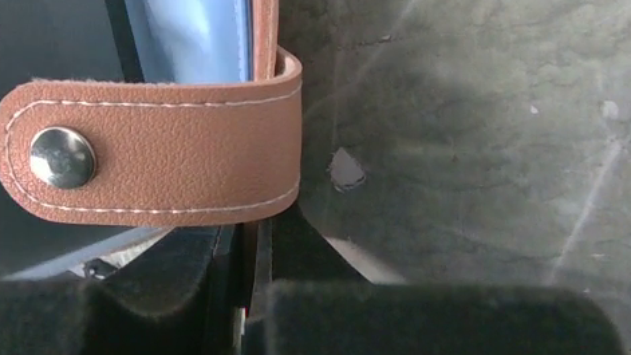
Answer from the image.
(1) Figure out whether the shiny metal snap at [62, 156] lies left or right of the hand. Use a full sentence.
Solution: To line up with the shiny metal snap at [62, 156], the gripper must shift left.
